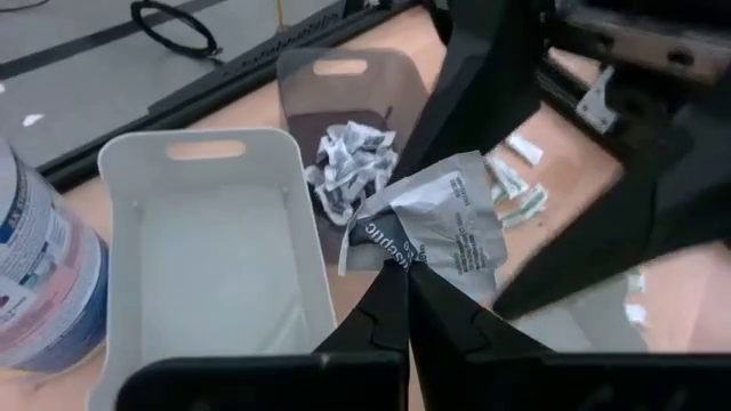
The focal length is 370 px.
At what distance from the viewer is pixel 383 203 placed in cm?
10.5

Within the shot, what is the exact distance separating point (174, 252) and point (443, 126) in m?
0.279

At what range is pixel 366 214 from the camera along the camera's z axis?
0.104 metres

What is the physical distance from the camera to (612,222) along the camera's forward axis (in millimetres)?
77

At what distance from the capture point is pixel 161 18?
151.4cm

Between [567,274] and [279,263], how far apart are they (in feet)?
0.911

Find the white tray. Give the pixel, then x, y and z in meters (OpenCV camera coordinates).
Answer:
[217,228], at (-0.134, 0.017, 0.328)

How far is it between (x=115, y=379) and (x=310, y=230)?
0.492 feet

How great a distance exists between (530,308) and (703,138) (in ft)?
0.159

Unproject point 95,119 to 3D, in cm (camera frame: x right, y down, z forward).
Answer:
(-93.8, -31.0, 125.5)

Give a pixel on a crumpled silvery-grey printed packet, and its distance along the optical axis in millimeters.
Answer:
[440, 228], 107 millimeters

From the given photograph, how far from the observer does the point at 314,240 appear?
10.48 inches

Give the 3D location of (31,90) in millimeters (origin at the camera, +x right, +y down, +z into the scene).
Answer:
(-1153, -407, 1253)

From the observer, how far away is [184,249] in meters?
0.312

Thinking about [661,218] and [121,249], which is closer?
[661,218]

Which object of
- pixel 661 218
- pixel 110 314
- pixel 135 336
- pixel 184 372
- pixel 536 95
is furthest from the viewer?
pixel 135 336

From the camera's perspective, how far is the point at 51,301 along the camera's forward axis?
186 mm

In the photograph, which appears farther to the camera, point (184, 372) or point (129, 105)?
point (129, 105)

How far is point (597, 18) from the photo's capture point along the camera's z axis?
0.109 metres
